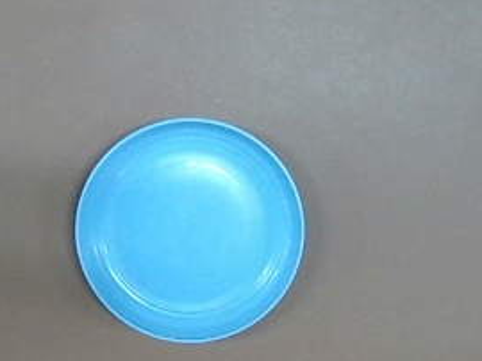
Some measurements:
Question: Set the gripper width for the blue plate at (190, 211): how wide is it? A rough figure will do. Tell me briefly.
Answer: Measured across, the blue plate at (190, 211) comes to 0.20 m.

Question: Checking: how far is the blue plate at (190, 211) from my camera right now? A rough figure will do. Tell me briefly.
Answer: Relative to the camera, the blue plate at (190, 211) sits at a depth of 0.61 m.

